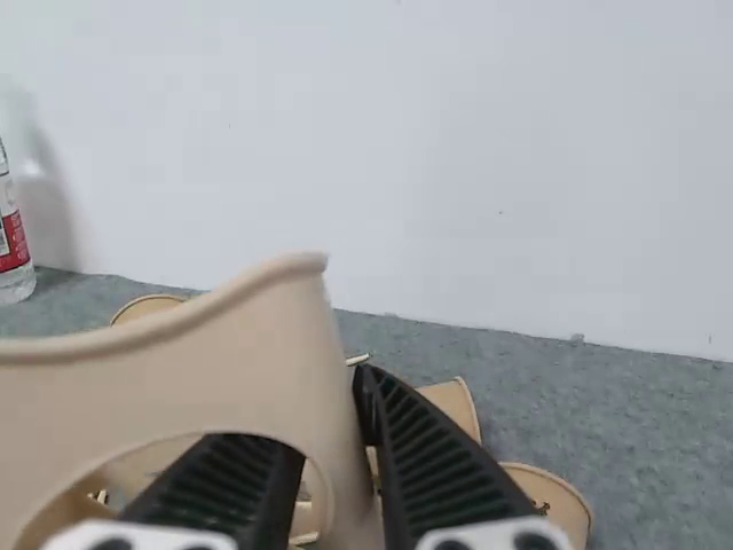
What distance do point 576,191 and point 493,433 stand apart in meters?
0.239

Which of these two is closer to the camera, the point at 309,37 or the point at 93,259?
the point at 309,37

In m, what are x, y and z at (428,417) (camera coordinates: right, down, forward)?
(0.011, 0.029, 0.107)

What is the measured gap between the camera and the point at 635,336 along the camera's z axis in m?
0.556

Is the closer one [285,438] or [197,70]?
[285,438]

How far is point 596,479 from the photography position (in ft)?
1.281

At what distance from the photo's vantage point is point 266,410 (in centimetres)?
10.0

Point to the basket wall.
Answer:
(218, 344)

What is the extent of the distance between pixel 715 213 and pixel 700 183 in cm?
3.5

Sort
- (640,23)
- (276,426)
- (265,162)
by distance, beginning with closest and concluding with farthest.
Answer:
(276,426)
(640,23)
(265,162)

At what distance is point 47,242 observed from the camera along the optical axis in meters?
0.567

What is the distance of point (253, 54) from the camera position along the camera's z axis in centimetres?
45.9

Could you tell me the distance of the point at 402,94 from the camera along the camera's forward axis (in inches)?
18.21

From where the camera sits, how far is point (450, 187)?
49.9 centimetres

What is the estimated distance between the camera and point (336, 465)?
0.361 ft

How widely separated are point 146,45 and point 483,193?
13.29 inches

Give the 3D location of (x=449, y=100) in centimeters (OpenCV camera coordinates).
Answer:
(6.5, -15.7, 46.2)

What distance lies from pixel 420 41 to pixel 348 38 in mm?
62
